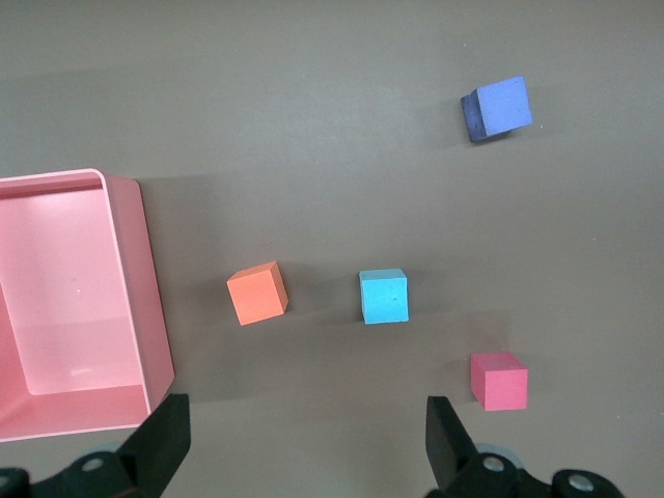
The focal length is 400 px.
1. Along the approach axis, how far is the blue block at pixel <496, 109> ahead of the jaws? (in centimeters) Reply in plain English.
Approx. 34.0cm.
2. Quick one: lateral offset from the jaws to the blue block at pixel <496, 109>? (in centimeters) Reply in plain English.
Around 20.5cm right.
3. What is the up/down distance the TCP must travel in the tool frame to align with the blue block at pixel <496, 109>? (in centimeters) Reply in plain English.
20.8cm up in the tool frame.
